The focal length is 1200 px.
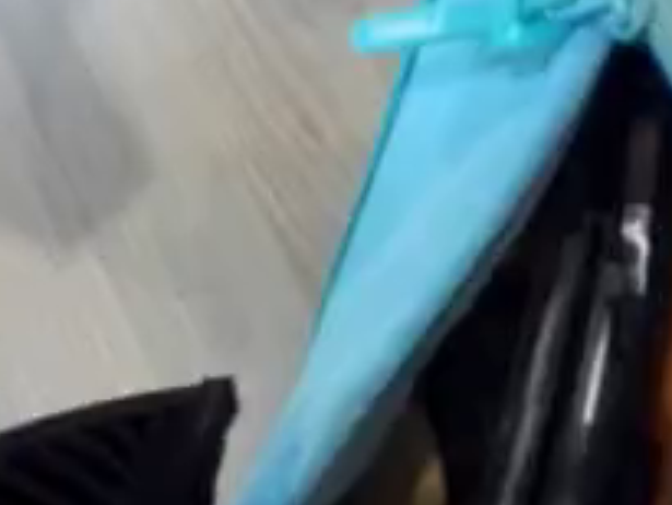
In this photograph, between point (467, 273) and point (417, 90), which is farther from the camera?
point (417, 90)

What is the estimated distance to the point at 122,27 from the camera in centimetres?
33.9

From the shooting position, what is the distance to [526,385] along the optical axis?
26.0cm

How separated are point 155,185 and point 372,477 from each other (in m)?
0.107

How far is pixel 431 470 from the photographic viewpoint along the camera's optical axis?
10.40 inches

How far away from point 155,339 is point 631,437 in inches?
5.28

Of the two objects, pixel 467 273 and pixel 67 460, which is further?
pixel 467 273

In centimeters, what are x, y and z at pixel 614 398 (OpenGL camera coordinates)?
(6.0, -3.1, -25.3)

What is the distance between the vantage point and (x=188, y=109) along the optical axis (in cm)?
33.0

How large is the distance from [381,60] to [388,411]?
110 millimetres

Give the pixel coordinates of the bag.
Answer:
(480, 293)

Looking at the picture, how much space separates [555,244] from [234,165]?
0.328ft

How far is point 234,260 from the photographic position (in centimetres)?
32.2

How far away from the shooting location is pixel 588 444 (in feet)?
0.828

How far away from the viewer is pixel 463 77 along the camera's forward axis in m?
0.242

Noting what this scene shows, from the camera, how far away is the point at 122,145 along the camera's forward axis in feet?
1.099

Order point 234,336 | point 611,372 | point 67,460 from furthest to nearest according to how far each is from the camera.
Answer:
point 234,336
point 611,372
point 67,460

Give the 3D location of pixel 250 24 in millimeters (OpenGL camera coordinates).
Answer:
(-22, 60, -328)
